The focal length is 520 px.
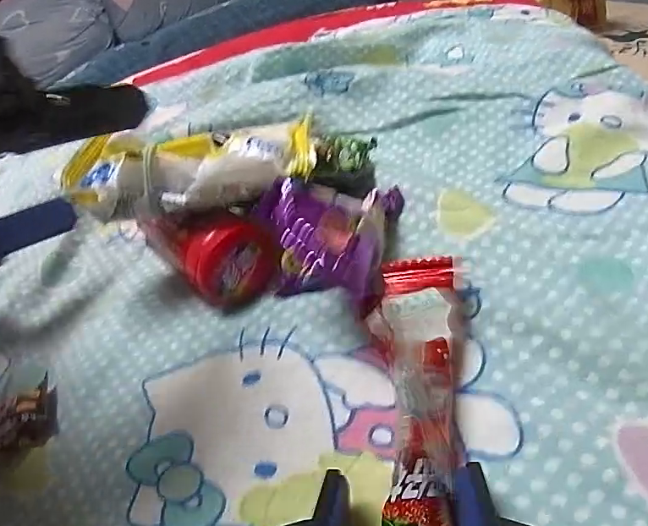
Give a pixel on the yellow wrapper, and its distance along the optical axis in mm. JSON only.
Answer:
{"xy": [193, 169], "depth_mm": 200}

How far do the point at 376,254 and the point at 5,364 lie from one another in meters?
0.187

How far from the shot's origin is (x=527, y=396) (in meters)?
0.131

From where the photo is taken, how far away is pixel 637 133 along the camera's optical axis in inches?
8.39

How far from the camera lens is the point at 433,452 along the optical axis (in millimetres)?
115

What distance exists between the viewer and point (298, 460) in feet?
0.449

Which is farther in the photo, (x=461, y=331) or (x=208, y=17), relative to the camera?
(x=208, y=17)

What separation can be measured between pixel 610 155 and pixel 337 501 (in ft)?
0.638

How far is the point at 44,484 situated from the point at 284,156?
0.149 meters

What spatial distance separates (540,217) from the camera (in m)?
0.195

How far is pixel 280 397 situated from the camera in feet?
0.515

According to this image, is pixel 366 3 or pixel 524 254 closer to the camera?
pixel 524 254

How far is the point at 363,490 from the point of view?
124mm

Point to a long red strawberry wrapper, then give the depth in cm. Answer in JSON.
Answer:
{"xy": [421, 419], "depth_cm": 12.3}

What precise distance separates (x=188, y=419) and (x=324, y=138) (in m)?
0.156

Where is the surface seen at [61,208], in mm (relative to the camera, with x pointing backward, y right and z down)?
(-236, -130, -32)

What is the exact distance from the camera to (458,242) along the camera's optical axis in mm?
188

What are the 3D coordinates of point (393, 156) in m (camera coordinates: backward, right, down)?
(-0.255, 0.033, -0.054)

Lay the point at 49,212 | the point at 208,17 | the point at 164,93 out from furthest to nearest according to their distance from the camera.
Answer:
the point at 208,17, the point at 164,93, the point at 49,212
